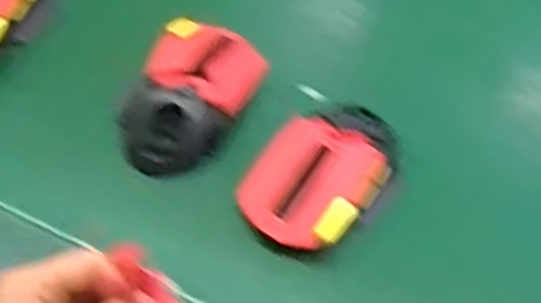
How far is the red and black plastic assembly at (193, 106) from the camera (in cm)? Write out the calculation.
Endpoints: (227, 29), (145, 175)
Real size ~ 10.9 cm
Apparent size = sqrt((227 - 145)**2 + (175 - 29)**2) = 167 px
Focal length ~ 900 px
Depth = focal length * real size / apparent size = 900 * 10.9 / 167 = 58.7 cm
